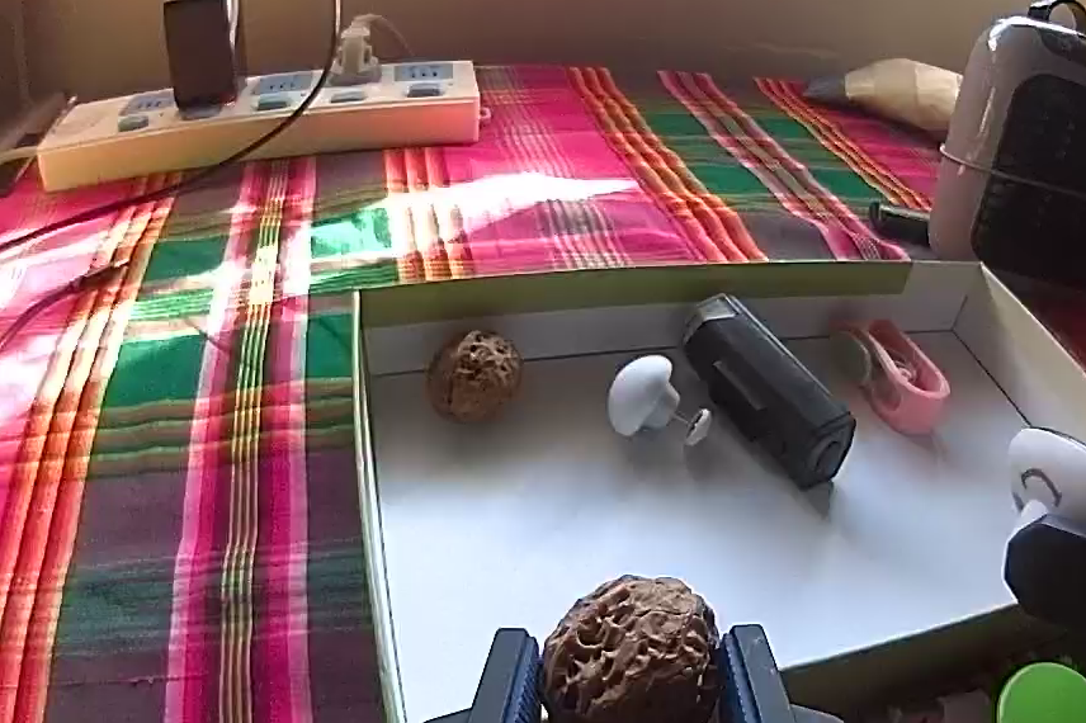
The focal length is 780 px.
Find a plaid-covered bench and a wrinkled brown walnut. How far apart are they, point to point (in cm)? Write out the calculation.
Plaid-covered bench: pixel (28, 605), depth ≈ 16.9 cm
Wrinkled brown walnut: pixel (476, 373), depth ≈ 22.2 cm
Difference in the image plane ≈ 14.0 cm
Depth difference = 22.2 − 16.9 = 5.3 cm
Straight-line distance = √(difference in the image plane² + depth difference²) = √(14.0² + 5.3²) = 15.0 cm
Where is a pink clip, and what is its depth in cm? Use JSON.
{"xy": [905, 379], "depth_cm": 25.3}
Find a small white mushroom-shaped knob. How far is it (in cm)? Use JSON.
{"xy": [647, 392], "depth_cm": 22.6}
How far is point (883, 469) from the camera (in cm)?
24.6
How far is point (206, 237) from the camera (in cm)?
30.2
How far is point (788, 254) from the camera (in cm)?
34.0
